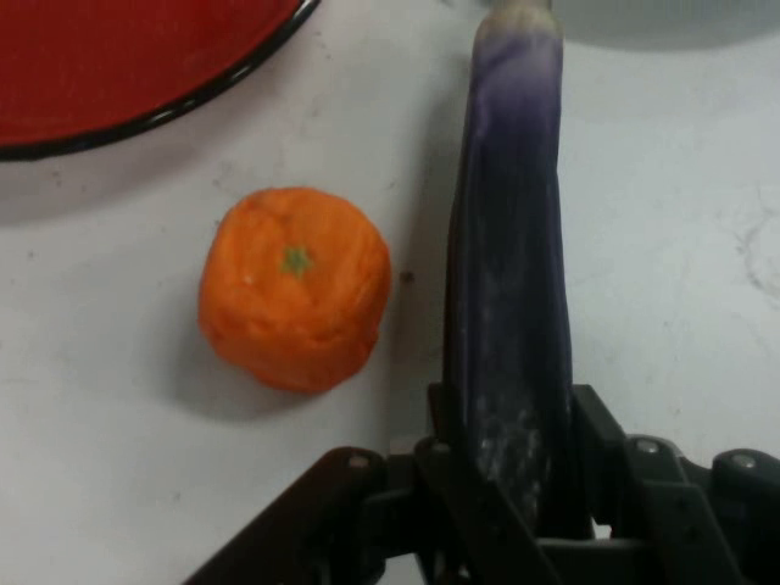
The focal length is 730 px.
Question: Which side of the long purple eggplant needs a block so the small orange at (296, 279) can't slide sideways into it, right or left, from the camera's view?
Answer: left

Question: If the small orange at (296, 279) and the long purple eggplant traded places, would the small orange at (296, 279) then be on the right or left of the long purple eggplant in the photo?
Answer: right

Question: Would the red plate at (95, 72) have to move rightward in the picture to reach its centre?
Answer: yes

